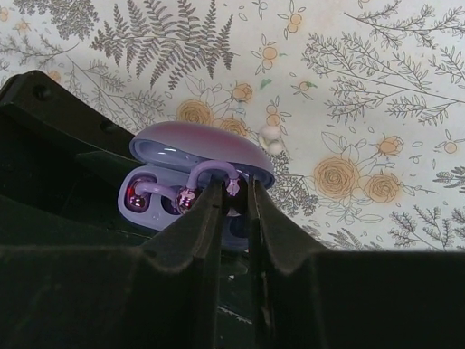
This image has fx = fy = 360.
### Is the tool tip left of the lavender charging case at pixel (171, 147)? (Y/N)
N

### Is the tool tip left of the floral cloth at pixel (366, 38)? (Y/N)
Y

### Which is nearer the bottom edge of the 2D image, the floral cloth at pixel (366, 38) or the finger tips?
the finger tips

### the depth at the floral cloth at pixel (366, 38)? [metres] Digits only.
0.296

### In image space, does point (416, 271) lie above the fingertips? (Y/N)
N

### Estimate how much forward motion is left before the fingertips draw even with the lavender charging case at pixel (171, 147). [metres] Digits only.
0.011

